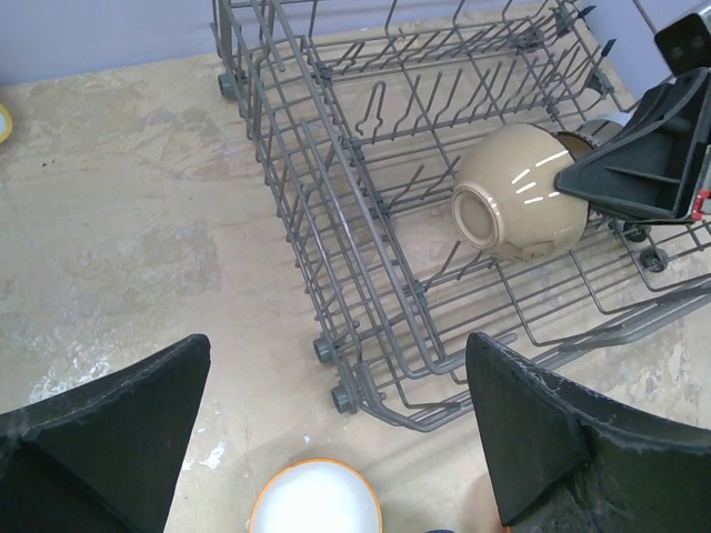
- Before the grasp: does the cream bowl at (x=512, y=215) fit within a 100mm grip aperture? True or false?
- True.
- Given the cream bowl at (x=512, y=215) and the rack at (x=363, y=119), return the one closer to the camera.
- The cream bowl.
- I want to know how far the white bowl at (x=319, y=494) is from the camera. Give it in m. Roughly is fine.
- ~0.40m.
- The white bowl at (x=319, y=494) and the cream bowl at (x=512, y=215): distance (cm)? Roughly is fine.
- ~30cm.
